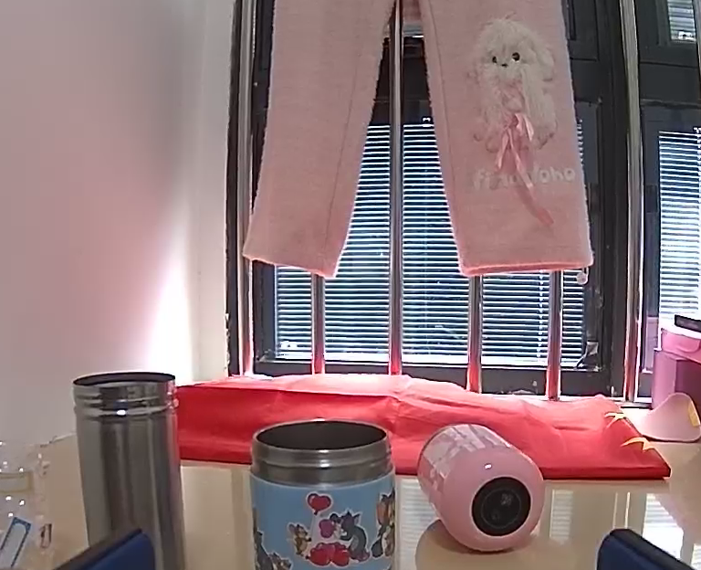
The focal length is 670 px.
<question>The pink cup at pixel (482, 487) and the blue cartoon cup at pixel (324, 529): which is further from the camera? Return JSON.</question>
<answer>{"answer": "pink cup"}</answer>
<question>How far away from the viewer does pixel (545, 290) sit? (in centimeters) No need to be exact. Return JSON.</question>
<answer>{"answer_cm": 111}</answer>
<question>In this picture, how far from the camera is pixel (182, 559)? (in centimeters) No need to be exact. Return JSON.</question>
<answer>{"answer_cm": 38}</answer>
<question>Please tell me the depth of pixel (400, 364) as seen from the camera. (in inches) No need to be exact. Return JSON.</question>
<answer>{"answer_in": 44}</answer>
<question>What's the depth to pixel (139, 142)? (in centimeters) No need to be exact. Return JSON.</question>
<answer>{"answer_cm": 106}</answer>
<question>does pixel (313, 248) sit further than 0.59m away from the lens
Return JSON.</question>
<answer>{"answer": true}</answer>
